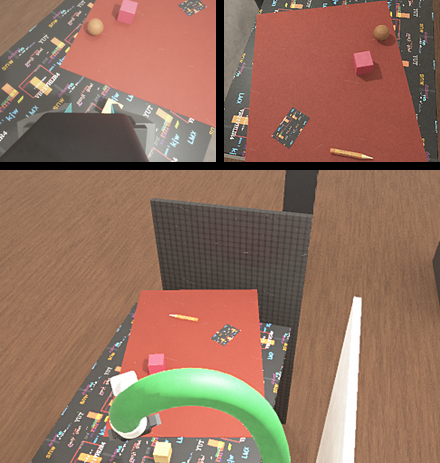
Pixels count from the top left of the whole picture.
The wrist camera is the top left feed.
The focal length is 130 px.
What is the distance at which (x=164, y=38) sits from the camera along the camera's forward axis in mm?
378

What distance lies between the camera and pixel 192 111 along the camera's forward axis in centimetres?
31.9

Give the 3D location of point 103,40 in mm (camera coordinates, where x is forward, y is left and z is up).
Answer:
(352, 14, 114)

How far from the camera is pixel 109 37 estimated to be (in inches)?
14.06

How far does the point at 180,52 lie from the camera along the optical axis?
14.56 inches

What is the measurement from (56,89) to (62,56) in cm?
9.1

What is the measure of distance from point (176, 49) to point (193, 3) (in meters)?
0.203

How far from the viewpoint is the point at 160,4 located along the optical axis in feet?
1.373

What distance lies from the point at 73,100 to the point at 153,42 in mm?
274

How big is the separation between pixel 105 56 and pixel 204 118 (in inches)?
11.26

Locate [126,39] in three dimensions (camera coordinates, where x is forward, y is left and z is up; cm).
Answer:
(36.2, -5.1, 12.0)

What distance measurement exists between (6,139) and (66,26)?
307 mm

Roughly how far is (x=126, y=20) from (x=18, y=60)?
0.314m

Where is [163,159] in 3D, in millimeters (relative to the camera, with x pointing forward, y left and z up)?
(280, -119, -168)

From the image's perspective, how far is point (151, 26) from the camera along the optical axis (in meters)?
0.385

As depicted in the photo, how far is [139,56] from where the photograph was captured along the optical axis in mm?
350

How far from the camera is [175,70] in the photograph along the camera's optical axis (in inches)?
13.73

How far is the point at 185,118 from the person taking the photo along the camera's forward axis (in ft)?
1.028
